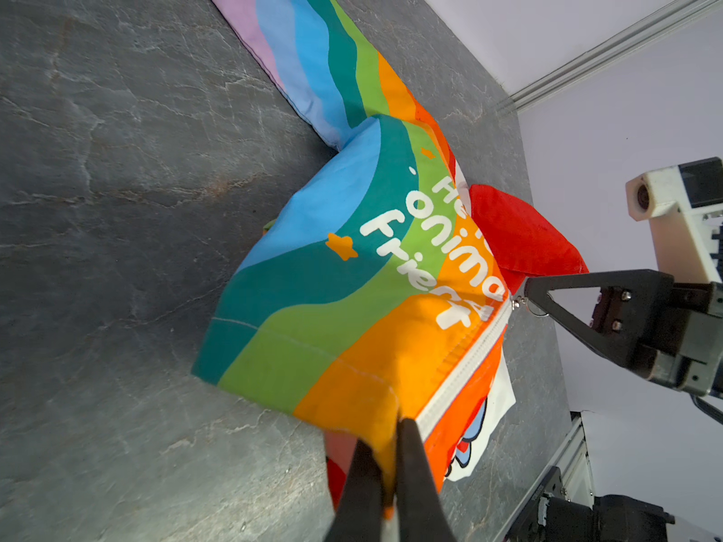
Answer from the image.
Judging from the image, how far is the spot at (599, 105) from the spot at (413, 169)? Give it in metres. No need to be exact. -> Around 0.69 meters.
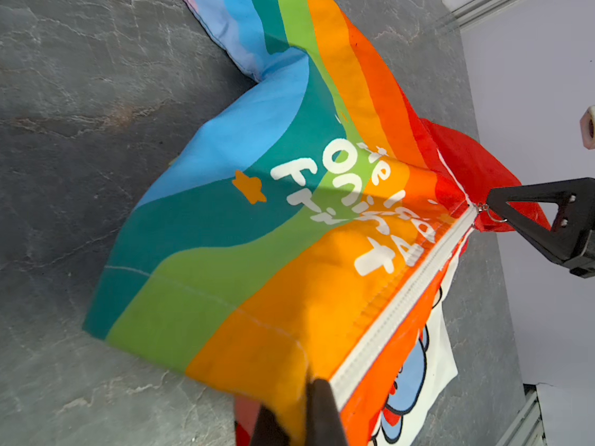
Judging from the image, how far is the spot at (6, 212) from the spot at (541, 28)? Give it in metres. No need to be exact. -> Around 0.88 meters.
